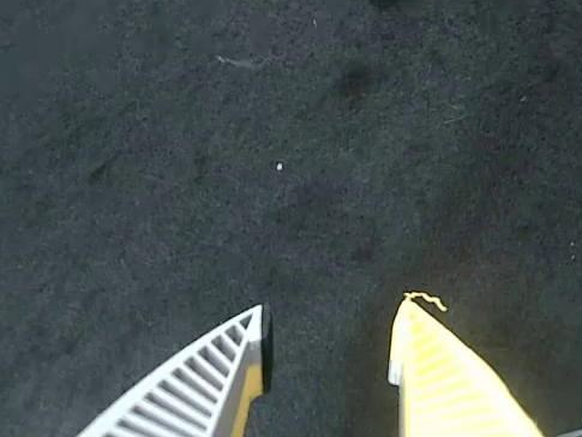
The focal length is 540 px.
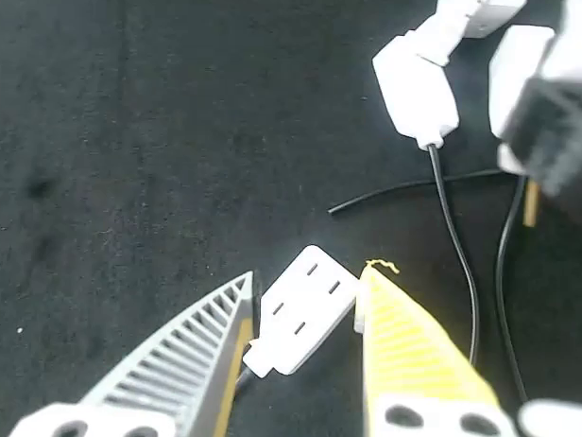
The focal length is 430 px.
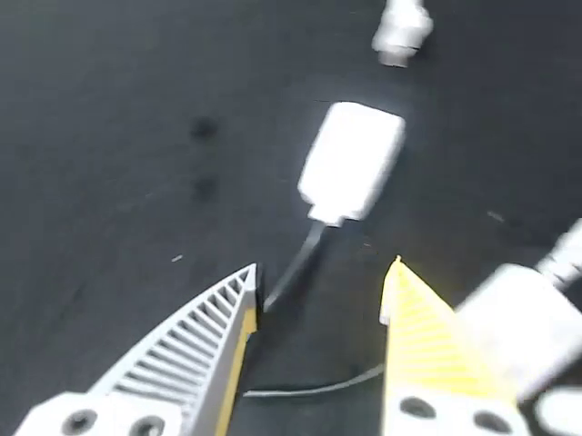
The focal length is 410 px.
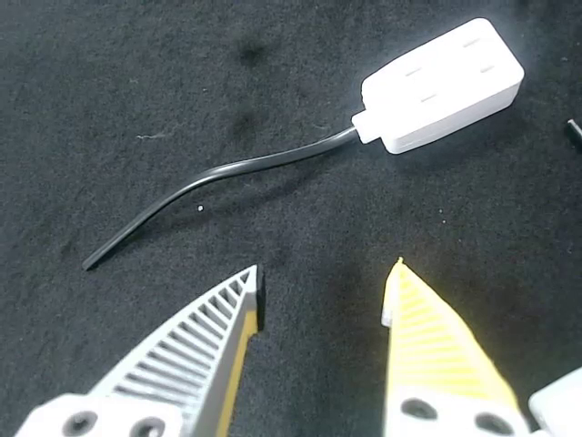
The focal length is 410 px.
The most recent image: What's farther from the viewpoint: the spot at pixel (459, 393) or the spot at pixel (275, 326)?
The spot at pixel (275, 326)

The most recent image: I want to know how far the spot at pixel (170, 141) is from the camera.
19.2 centimeters

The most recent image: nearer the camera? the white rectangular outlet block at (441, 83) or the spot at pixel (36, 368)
The white rectangular outlet block at (441, 83)

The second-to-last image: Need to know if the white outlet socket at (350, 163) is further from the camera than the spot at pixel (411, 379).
Yes

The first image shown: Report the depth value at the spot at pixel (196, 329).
17.7 centimeters

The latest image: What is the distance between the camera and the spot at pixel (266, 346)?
15.6 centimeters

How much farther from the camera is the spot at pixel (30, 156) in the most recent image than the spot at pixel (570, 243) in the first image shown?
4.2 centimeters

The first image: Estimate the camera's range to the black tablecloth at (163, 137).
20.1 centimeters

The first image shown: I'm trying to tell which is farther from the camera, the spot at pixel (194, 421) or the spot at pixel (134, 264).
The spot at pixel (134, 264)

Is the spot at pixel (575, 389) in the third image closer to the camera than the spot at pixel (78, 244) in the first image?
Yes

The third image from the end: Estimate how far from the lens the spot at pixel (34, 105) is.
25.3 centimeters

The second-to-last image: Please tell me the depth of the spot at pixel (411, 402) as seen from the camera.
7.7 centimeters

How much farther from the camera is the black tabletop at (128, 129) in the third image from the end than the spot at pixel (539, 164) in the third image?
6.0 centimeters

